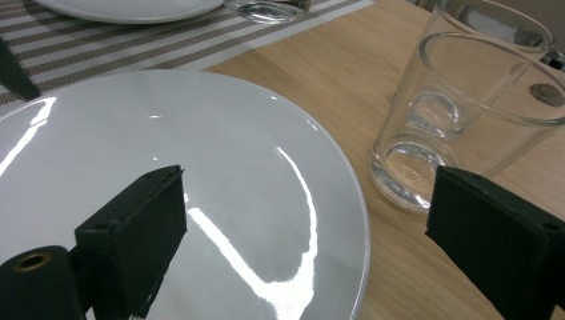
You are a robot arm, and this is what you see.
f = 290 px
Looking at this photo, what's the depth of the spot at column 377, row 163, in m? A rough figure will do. Around 0.19 m.
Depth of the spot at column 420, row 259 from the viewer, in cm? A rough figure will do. Around 16 cm.
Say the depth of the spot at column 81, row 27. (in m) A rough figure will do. Around 0.26 m.
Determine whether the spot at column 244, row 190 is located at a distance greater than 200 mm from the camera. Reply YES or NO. NO.
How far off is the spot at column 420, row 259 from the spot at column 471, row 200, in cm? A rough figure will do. Around 10 cm.
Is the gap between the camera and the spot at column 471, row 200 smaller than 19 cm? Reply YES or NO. YES.
